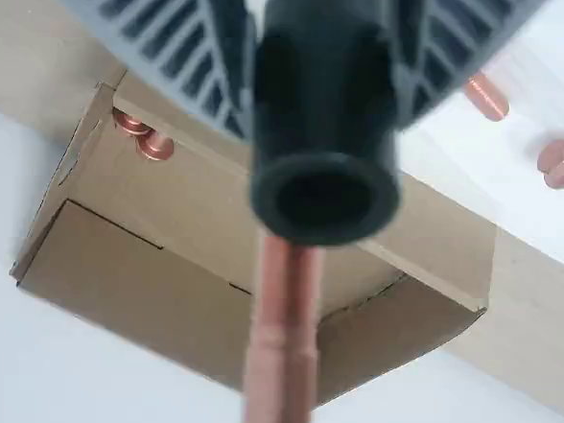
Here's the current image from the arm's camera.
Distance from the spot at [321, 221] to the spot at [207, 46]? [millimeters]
~54 millimeters.
